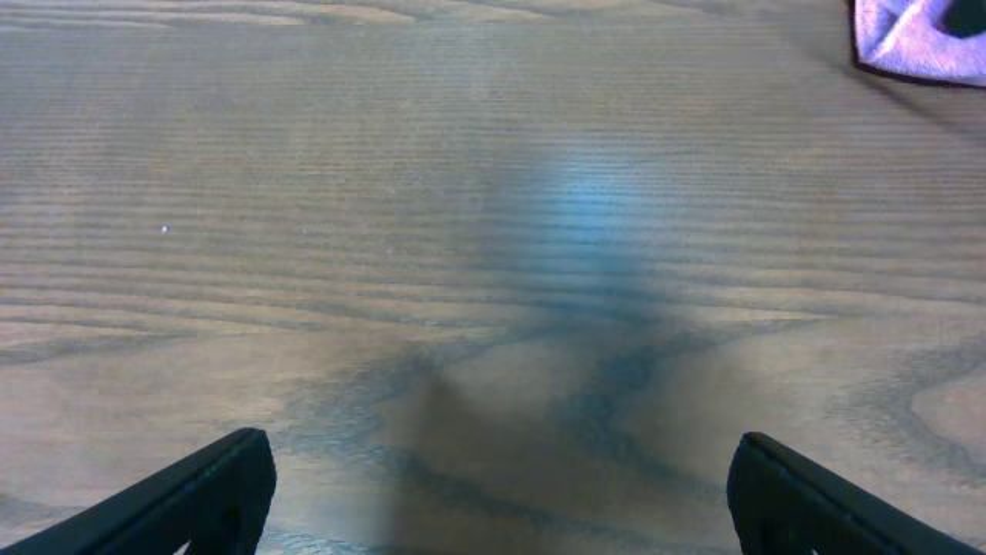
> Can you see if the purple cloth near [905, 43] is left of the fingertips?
no
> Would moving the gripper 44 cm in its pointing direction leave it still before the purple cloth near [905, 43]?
no
